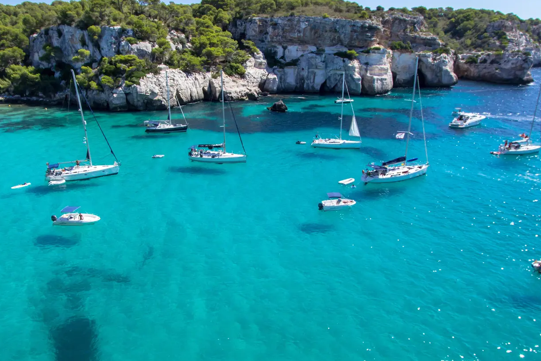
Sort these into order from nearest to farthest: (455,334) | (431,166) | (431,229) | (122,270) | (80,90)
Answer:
(455,334) < (122,270) < (431,229) < (431,166) < (80,90)

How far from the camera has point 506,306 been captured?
77.5 ft

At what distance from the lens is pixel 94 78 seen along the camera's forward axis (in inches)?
2911

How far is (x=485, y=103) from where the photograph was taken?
84947 millimetres

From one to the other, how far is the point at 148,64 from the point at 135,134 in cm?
2054

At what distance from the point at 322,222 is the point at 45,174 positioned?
32.9 meters

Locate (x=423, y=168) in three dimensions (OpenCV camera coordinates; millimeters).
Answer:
(17010, -1167, 45240)

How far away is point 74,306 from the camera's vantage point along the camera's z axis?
2239 cm

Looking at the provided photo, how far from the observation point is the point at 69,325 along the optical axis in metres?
20.9

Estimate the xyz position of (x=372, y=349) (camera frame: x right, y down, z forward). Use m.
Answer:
(5.27, 8.83, 20.14)

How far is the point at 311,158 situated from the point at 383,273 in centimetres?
2686

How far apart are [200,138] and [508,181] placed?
40081 millimetres

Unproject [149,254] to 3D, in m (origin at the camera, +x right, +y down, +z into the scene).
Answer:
(-9.17, 5.64, 28.28)

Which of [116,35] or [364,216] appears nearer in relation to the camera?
[364,216]

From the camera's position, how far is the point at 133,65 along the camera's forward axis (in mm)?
72640

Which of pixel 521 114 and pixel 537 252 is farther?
pixel 521 114

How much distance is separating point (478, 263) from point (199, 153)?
108 ft

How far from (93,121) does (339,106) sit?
47.8 meters

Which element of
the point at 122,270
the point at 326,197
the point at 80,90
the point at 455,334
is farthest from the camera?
the point at 80,90

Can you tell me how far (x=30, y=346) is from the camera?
63.5 ft

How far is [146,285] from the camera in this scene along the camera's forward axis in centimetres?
2473

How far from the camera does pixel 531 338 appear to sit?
70.0 feet

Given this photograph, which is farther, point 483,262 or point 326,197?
point 326,197
